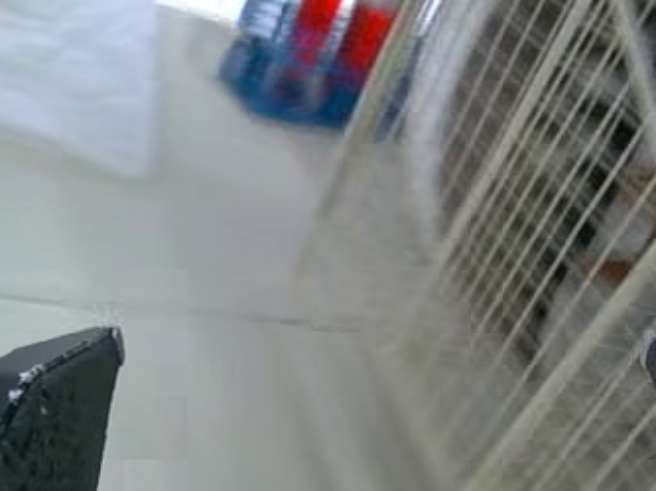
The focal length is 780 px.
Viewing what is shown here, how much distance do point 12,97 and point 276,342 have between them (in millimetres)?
204

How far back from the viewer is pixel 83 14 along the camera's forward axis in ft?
1.758

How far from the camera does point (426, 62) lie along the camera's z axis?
27.9 cm

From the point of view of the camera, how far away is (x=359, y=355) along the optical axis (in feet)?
1.108

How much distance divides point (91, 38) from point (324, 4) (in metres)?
0.155

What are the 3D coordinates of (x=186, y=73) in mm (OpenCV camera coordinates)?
(-95, -115, 529)

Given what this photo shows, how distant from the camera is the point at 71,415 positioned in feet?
0.263

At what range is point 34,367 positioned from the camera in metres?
0.075

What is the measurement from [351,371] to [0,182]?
175 millimetres

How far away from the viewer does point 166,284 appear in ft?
1.078

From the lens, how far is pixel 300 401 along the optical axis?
302 millimetres

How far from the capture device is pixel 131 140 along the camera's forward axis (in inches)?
16.54

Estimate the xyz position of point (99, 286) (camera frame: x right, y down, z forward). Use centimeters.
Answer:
(-9.1, 1.7, 30.9)

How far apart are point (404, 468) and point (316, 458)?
0.118ft

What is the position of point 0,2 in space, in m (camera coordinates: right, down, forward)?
(-0.209, -0.155, 0.502)

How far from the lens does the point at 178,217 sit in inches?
14.74

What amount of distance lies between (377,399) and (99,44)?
31.9 centimetres
